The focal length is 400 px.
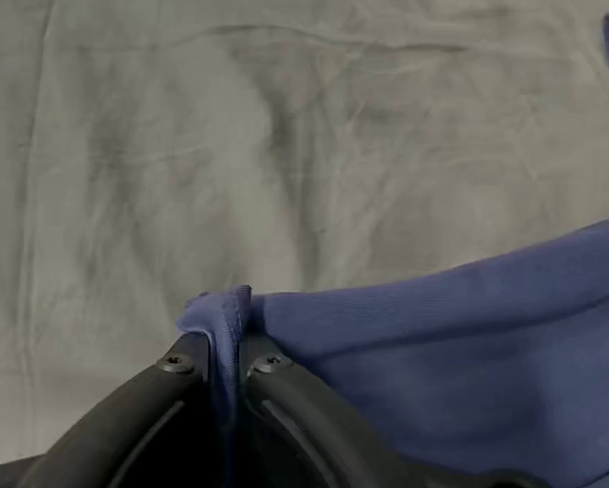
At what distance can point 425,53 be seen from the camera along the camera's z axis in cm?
18.5

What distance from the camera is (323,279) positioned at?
0.129 m

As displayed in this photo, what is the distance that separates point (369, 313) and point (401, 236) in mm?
34

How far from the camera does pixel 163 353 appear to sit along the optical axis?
10.9 centimetres

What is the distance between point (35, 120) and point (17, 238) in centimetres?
5.0

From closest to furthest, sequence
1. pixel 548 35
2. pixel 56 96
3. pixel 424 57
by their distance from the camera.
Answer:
pixel 56 96 < pixel 424 57 < pixel 548 35

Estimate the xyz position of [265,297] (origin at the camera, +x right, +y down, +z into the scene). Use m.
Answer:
(-0.011, 0.016, 0.117)

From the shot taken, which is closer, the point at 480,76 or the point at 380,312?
the point at 380,312

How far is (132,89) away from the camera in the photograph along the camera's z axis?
137 millimetres

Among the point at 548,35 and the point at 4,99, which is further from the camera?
the point at 548,35

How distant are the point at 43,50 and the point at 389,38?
0.554 feet

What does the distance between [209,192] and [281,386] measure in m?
0.071

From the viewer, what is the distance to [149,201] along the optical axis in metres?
0.124

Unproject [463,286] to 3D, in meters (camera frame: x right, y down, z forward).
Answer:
(0.055, 0.016, 0.133)

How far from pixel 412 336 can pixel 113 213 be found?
0.105 metres

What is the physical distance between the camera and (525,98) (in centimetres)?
19.3

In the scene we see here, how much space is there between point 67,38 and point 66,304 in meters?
0.121

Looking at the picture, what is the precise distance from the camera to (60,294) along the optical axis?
10.6cm

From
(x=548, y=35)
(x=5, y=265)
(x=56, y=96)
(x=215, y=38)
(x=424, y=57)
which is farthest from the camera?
(x=548, y=35)

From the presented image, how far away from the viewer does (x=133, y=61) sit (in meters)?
0.142

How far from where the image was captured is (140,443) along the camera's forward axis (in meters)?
0.066

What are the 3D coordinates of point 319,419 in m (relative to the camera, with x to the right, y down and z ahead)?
(0.004, 0.035, 0.077)

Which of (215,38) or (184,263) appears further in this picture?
(215,38)
